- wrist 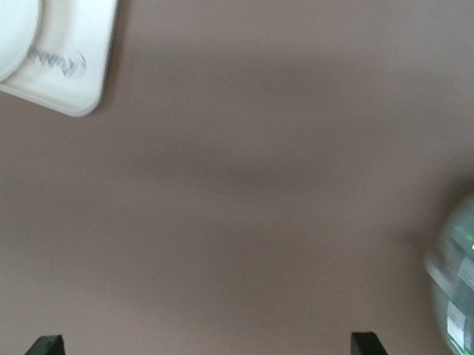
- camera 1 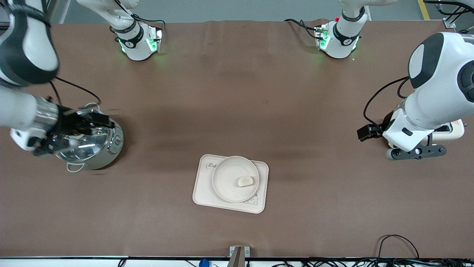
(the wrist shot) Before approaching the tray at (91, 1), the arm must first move 13.4 centimeters left and 18.5 centimeters up.
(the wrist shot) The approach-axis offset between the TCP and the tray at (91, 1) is 34.1 centimeters.
